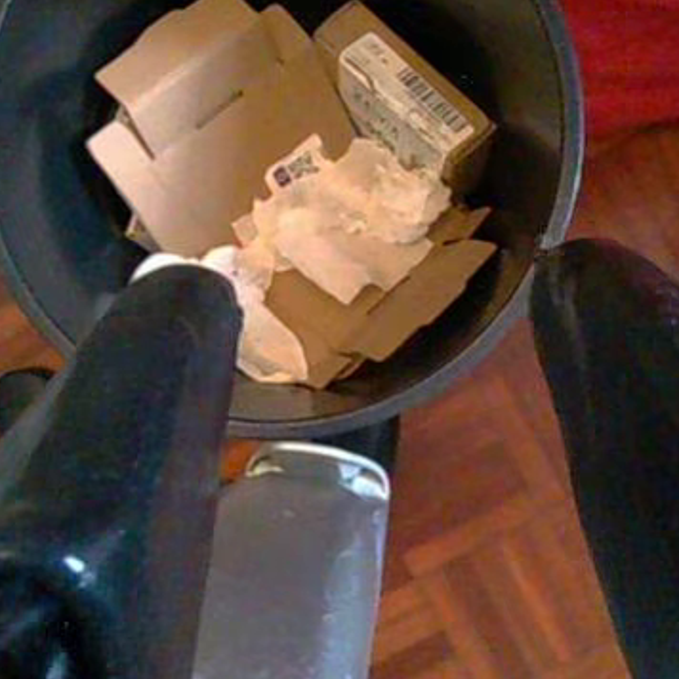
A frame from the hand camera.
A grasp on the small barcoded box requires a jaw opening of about 5.8 cm.
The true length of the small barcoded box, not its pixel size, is 13.3 cm.
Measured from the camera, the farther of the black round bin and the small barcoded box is the small barcoded box.
